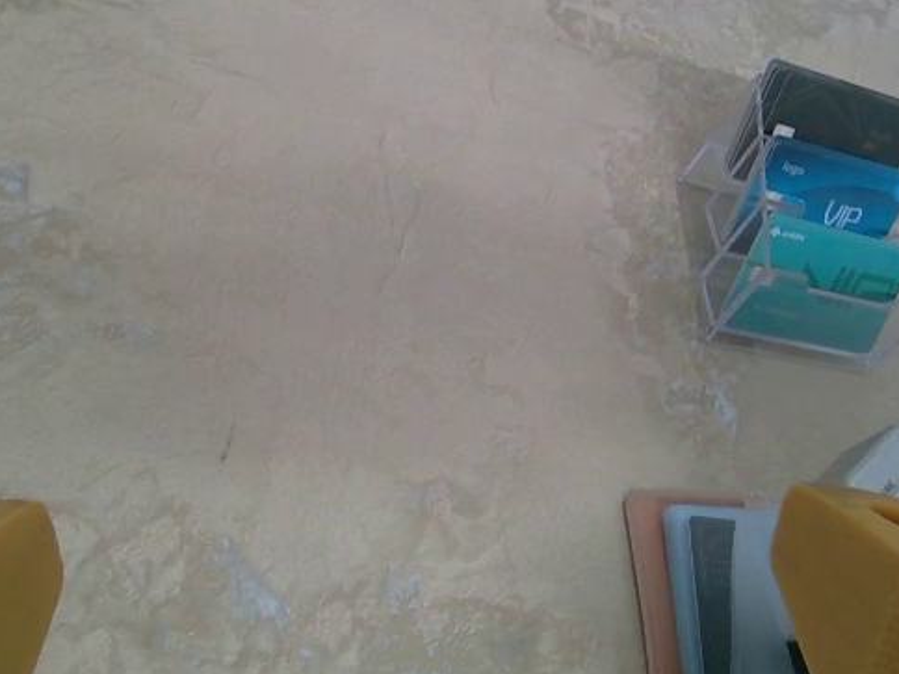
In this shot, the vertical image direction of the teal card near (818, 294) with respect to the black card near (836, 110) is down.
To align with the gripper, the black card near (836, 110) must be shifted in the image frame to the left.
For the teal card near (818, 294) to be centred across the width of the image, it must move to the left.
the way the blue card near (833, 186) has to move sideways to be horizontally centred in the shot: left.
